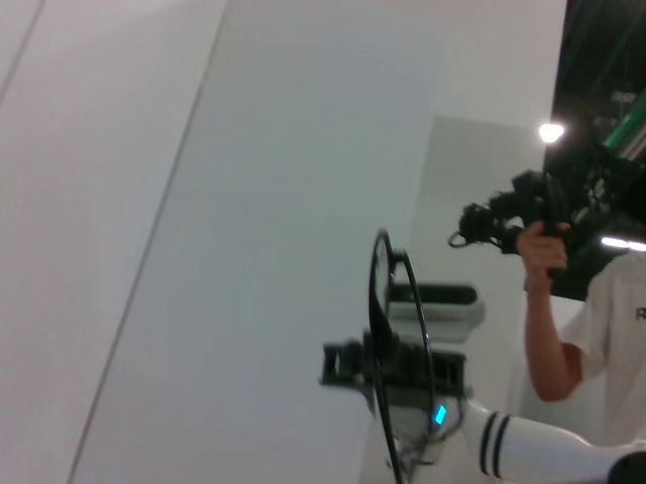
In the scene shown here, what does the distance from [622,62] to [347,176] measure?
15.808 feet

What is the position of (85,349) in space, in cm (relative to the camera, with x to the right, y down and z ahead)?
(-30.3, 13.8, 81.2)

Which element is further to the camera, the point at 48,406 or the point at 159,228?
the point at 159,228

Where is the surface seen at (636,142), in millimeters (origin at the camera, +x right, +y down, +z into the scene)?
(2464, -788, 4783)

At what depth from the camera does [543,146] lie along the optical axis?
2.135 meters

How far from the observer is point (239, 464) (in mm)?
856

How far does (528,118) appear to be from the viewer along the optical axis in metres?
2.185

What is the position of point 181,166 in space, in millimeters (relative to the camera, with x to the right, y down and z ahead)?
(-214, -124, 975)

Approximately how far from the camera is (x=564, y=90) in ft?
17.311

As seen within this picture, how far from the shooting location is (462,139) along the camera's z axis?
7.036 ft

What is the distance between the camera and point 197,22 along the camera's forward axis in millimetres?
962

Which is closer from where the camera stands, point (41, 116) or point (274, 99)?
point (41, 116)

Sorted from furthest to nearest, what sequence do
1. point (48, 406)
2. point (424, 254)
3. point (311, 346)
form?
point (424, 254)
point (311, 346)
point (48, 406)

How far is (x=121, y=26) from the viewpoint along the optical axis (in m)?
0.753

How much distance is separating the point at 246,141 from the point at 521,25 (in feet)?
5.647

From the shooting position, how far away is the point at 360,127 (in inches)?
40.02

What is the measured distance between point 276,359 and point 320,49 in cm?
53.0

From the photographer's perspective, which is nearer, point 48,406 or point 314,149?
point 48,406

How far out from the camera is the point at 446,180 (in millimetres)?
2094

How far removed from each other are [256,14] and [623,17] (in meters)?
4.226

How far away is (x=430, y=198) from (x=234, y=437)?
137.8 centimetres

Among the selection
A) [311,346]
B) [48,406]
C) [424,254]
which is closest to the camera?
[48,406]

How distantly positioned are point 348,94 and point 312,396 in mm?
498
